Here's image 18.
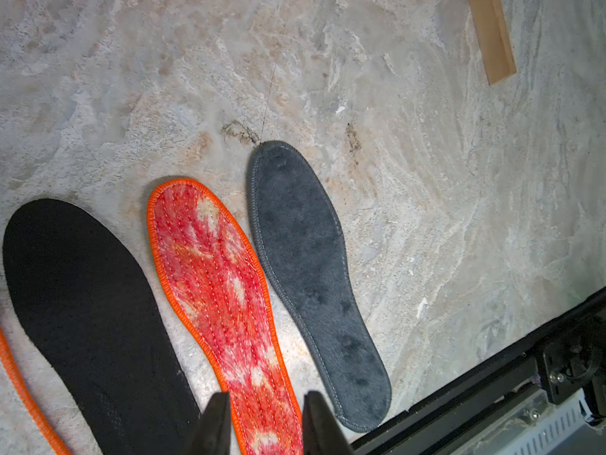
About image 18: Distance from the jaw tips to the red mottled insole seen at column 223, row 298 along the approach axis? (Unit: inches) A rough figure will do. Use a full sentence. Looking down the gripper's axis, the fingertips are behind the red mottled insole seen at column 223, row 298 by 5in.
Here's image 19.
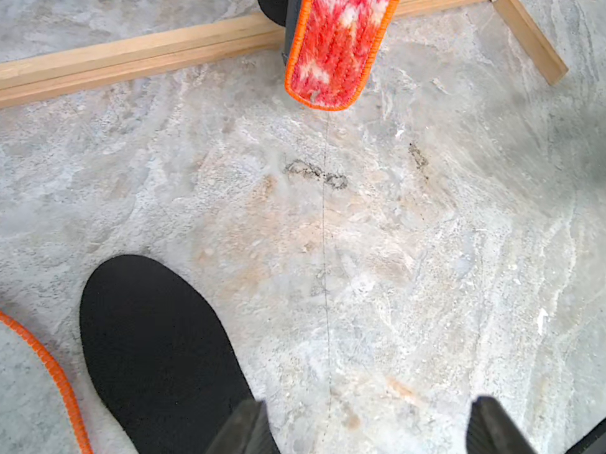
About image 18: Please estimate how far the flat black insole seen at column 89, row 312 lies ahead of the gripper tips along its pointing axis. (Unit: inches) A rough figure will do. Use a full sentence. Looking down the gripper's axis, the fingertips are behind the flat black insole seen at column 89, row 312 by 4in.
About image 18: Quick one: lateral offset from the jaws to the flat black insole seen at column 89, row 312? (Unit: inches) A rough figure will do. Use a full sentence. The lateral offset of the flat black insole seen at column 89, row 312 from the gripper fingertips is 5in left.
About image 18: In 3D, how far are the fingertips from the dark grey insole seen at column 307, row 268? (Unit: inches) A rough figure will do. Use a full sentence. The dark grey insole seen at column 307, row 268 is located 7in from the end effector's fingertips.
